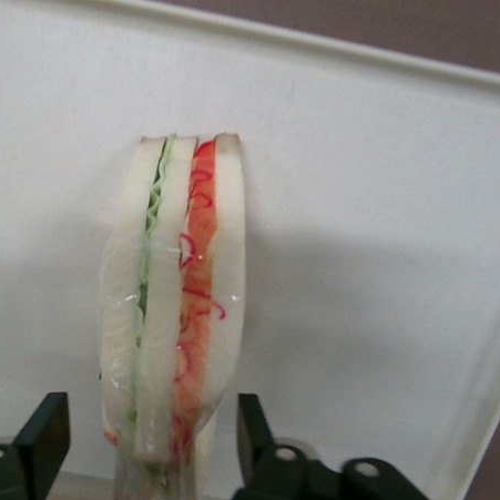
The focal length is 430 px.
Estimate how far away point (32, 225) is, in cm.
21.3
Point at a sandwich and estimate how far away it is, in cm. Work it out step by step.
Location: (173, 299)
Edges: (100, 331), (242, 333)
Size in pixels = √((242 - 100)² + (333 - 331)²) = 142 px
Actual size ≈ 4.9 cm
Distance from the camera = focal length · actual size / size in pixels = 430 · 4.9 / 142 = 14.8 cm
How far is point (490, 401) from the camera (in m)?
0.234
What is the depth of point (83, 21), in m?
0.188
